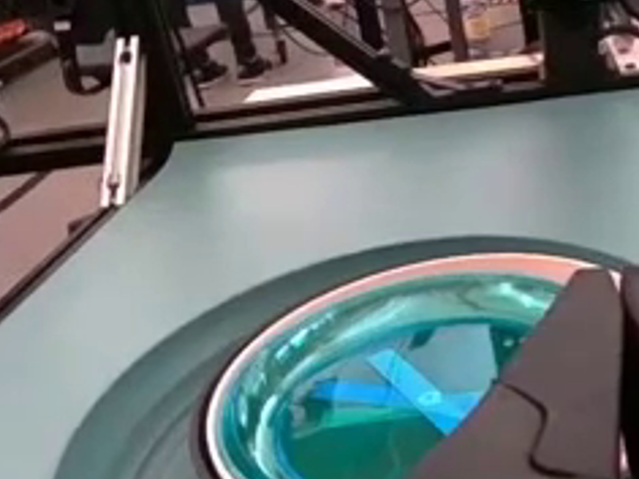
Prompt: Along the viewing direction, how far away is the spot at pixel column 558, row 278?
Response: 15.1 inches

Prompt: Which of the two, the spot at pixel column 498, row 406 or the spot at pixel column 286, row 104, is further from the camera?
Response: The spot at pixel column 286, row 104

Prompt: I'm wondering how far the spot at pixel column 286, row 104 is from the spot at pixel column 6, row 425.
Response: 17.1 inches

Prompt: Please tell me whether the spot at pixel column 572, row 205 or the spot at pixel column 42, row 178 is farther from the camera.
Response: The spot at pixel column 42, row 178

Prompt: i need the depth for the spot at pixel column 564, row 123
Response: 26.0 inches

Prompt: What is the depth value of the spot at pixel column 6, row 425?
Response: 18.4 inches

